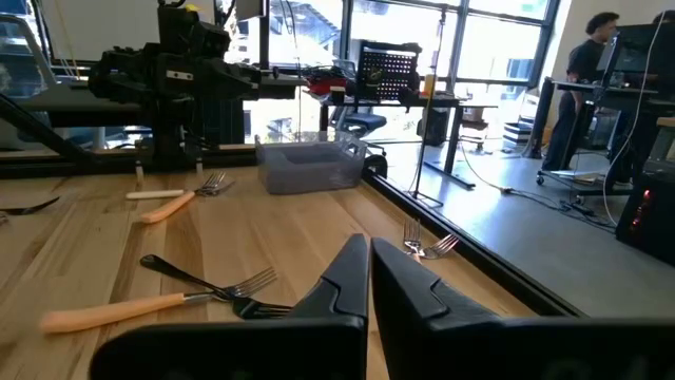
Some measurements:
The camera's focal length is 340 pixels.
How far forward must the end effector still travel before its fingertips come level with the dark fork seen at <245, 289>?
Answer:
20.6cm
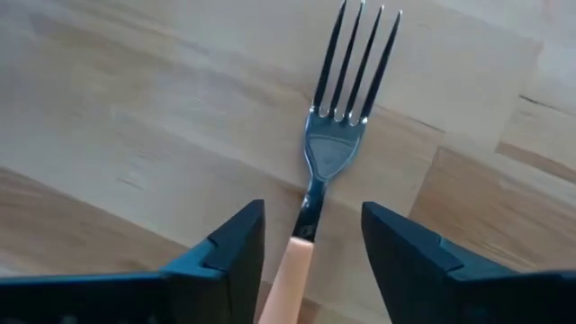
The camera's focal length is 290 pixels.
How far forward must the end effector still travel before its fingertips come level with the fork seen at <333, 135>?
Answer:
2.2cm
